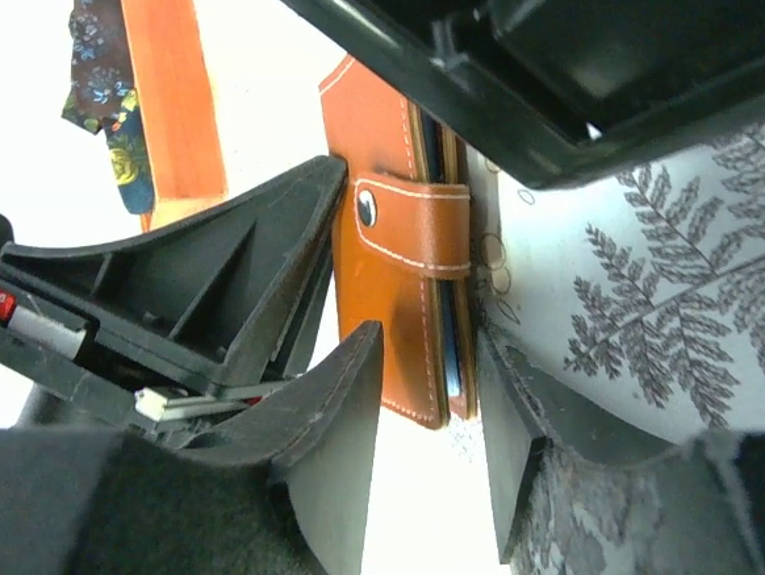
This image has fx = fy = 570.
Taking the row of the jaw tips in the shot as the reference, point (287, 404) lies below it.
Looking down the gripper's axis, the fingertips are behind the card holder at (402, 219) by 2.0 cm.
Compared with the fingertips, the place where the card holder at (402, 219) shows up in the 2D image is higher.
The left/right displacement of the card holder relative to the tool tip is 0.7 cm left.
